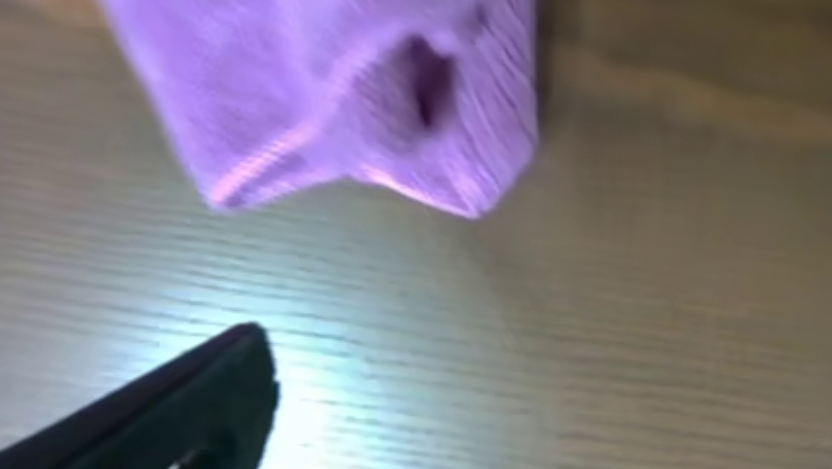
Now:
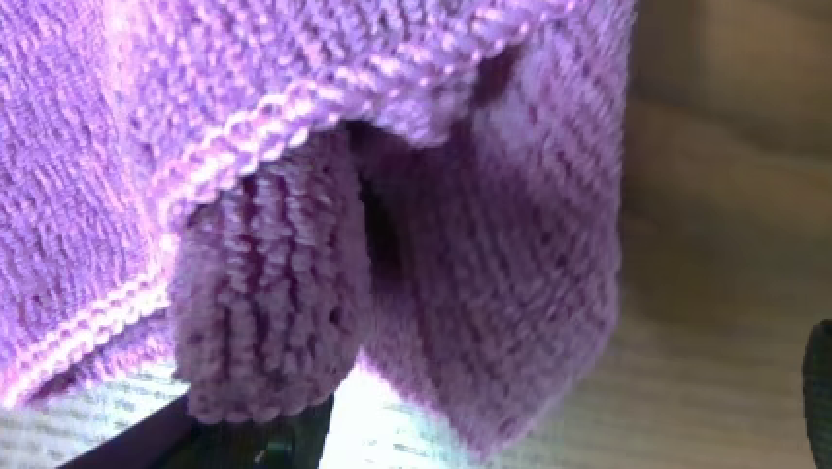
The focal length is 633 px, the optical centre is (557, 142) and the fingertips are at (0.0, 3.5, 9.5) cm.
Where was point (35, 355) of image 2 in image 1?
[240, 167]
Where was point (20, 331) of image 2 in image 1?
[232, 156]
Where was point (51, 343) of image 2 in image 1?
[248, 161]
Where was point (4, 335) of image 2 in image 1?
[222, 159]
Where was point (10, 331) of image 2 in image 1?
[226, 156]
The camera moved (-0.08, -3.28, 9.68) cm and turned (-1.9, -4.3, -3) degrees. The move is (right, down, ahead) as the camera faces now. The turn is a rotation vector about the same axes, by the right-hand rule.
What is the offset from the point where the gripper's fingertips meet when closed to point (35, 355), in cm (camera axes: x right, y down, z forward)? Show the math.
In image 1: (240, 167)
Lens distortion: small
Corrected for the turn = (240, 167) rotated by (1.9, 4.3, 3) degrees = (297, 131)
Shift in x = 297 − 35 = 262 px
Pixels from centre = 297 − 557 = -260 px
Depth = (focal length × move right − pixels from centre × move ahead) / shift = (633 × (-0.08) − (-260) × 9.68) / 262 = (-50.64 − (-2516.8)) / 262 = 2466.16 / 262 = 9.4 cm
Right of the camera = (x − centre x) × depth / focal length = (35 − 557) × 9.4 / 633 = -7.8 cm
Down from the camera = (y − centre y) × depth / focal length = (355 − 142) × 9.4 / 633 = 3.2 cm
From the fingertips = (right, down, depth) − fingertips = (-7.8, 3.2, 9.4) − (0.0, 3.5, 9.5) = (-7.8, -0.3, -0.1) cm
Would the fingertips close on that exact spot? no
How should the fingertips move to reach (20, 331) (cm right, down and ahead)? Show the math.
In image 1: (232, 156)
Lens distortion: small
Corrected for the turn = (232, 156) rotated by (1.9, 4.3, 3) degrees = (290, 120)
Shift in x = 290 − 20 = 270 px
Pixels from centre = 290 − 557 = -267 px
Depth = (focal length × move right − pixels from centre × move ahead) / shift = (633 × (-0.08) − (-267) × 9.68) / 270 = (-50.64 − (-2584.56)) / 270 = 2533.92 / 270 = 9.4 cm
Right of the camera ≈ -8.1 cm
Down from the camera ≈ 2.8 cm
From the fingertips = (right, down, depth) − fingertips = (-8.1, 2.8, 9.4) − (0.0, 3.5, 9.5) = (-8.1, -0.7, -0.1) cm
Would the fingertips close on that exact spot? no
